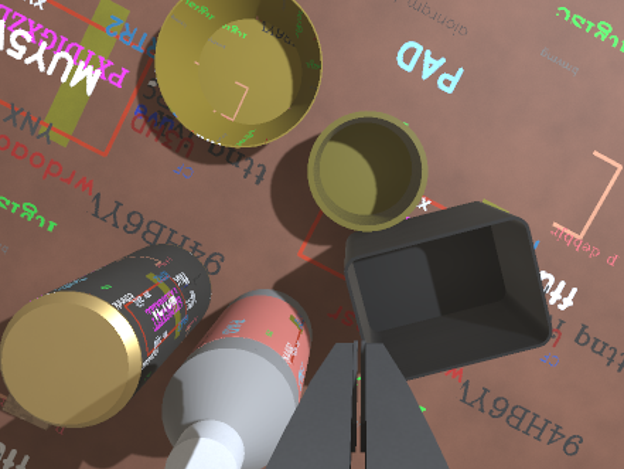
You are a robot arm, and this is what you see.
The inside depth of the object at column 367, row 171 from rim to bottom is 0.042 m.
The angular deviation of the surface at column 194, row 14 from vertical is 25 degrees.
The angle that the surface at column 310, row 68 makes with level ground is 65 degrees.
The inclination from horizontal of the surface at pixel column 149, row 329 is 90 degrees.
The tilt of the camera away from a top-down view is 11 degrees.
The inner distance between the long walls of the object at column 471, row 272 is 0.072 m.
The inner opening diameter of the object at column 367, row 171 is 0.066 m.
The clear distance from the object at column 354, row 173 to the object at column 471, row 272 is 0.005 m.
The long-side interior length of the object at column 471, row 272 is 0.101 m.
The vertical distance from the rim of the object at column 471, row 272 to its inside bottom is 0.076 m.
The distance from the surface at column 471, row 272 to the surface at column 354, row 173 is 0.109 m.
